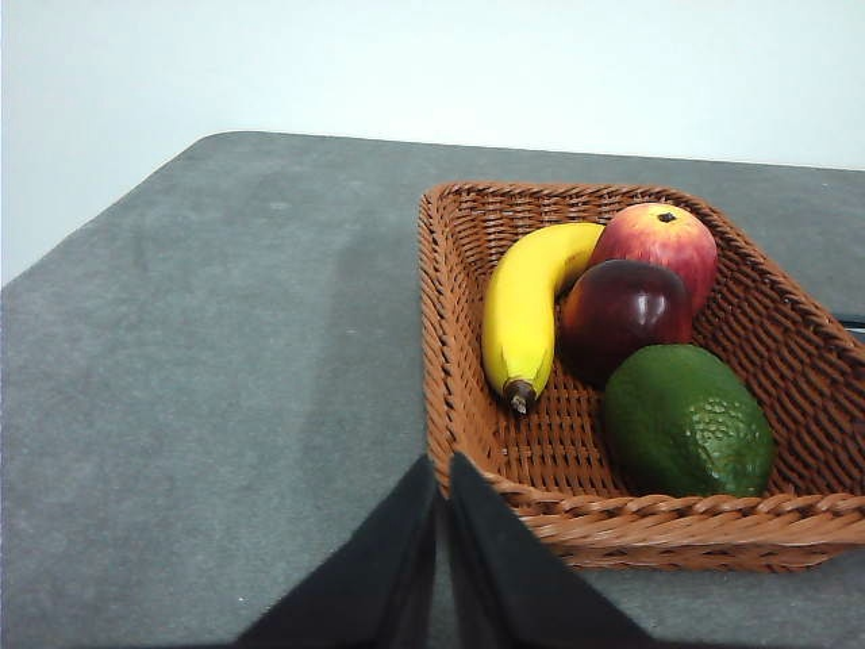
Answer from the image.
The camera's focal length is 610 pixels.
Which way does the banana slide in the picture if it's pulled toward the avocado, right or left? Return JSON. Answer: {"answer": "right"}
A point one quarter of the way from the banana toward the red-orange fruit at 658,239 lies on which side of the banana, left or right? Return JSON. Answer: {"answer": "right"}
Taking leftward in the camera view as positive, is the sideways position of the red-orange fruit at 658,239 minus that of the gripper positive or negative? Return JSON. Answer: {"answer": "negative"}
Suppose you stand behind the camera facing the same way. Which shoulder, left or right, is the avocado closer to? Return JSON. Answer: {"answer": "right"}
